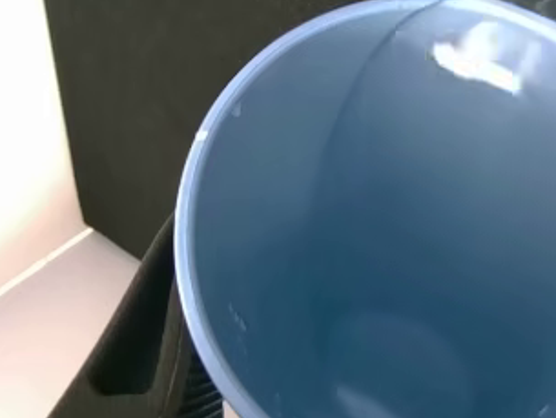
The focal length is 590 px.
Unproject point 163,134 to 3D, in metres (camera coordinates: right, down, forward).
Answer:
(-0.078, -0.051, 0.427)

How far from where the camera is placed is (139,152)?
460 mm

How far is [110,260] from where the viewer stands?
0.57 meters

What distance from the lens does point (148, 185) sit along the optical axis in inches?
18.89

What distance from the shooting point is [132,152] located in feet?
1.53

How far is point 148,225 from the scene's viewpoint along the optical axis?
0.52 meters

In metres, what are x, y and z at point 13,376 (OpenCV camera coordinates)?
(-0.208, 0.134, 0.490)

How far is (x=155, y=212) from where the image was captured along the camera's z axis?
496 millimetres

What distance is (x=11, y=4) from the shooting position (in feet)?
1.39

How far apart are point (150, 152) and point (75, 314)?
175 mm

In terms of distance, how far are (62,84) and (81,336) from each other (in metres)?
0.20

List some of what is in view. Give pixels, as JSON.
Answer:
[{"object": "periwinkle tumbler", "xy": [431, 252]}]

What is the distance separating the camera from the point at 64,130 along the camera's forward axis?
51.9cm
